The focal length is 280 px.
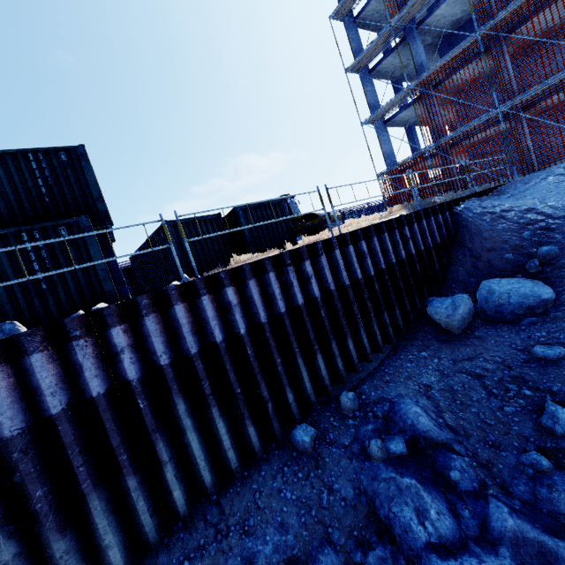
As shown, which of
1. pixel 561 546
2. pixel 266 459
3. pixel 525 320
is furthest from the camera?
pixel 525 320

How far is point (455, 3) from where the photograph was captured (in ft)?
57.1

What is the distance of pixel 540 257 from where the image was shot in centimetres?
795

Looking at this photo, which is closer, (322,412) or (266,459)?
(266,459)

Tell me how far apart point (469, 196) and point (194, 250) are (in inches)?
426

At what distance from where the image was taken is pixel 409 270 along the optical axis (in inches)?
332

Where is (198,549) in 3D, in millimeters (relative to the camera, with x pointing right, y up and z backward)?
(-1286, -4073, -4309)

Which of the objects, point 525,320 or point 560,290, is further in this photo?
point 560,290

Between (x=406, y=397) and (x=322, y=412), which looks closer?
(x=406, y=397)

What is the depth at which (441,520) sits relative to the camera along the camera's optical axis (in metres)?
4.07

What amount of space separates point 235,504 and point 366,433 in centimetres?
263

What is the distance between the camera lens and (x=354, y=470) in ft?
16.0

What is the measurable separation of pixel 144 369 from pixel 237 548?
10.1ft

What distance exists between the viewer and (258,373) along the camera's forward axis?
560 cm

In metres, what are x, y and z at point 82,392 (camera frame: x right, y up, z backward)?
(-3.00, -1.65, -4.24)

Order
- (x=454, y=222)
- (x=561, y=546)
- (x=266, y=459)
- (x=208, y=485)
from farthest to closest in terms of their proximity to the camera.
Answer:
1. (x=454, y=222)
2. (x=266, y=459)
3. (x=208, y=485)
4. (x=561, y=546)

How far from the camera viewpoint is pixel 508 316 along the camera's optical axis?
6973 millimetres

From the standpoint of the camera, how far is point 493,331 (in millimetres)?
6805

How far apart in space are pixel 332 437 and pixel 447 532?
6.86ft

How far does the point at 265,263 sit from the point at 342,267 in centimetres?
219

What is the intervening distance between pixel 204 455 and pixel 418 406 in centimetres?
402

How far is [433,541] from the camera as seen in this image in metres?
3.88

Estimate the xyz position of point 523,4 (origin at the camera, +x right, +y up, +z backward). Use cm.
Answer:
(1154, 1331, -1355)
